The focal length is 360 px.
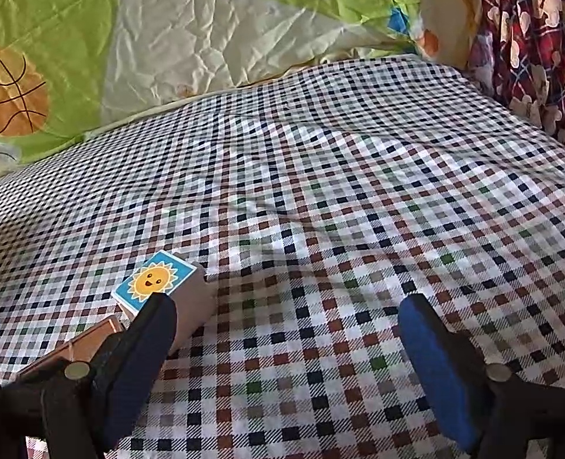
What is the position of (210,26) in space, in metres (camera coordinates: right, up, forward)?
(-0.096, 0.262, 0.408)

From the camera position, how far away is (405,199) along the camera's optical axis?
227 millimetres

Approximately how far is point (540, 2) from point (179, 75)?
578 mm

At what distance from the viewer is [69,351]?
157 mm

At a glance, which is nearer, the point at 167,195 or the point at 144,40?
the point at 167,195

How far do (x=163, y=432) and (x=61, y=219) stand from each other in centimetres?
25.5

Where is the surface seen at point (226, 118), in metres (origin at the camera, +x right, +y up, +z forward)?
(-0.064, 0.125, 0.389)

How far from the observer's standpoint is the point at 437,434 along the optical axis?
0.11 meters

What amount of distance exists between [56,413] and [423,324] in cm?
9.8

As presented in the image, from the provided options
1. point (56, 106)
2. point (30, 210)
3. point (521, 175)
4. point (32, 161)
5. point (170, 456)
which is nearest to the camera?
point (170, 456)

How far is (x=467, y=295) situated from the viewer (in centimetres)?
15.8

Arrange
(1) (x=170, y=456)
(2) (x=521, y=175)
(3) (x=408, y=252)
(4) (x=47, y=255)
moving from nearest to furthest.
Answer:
(1) (x=170, y=456), (3) (x=408, y=252), (2) (x=521, y=175), (4) (x=47, y=255)

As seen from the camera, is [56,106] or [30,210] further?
[56,106]

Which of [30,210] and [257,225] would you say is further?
[30,210]

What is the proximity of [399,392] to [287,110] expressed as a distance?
1.037 feet

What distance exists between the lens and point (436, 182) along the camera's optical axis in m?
0.23

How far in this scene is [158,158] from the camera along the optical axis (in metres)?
0.36

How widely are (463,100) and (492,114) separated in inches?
1.72

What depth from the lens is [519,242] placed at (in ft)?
0.57

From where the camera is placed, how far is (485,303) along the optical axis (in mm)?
151

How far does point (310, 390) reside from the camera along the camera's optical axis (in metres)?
0.14

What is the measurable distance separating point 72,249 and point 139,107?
0.908ft

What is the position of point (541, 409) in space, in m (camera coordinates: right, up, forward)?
(0.058, -0.042, 0.057)
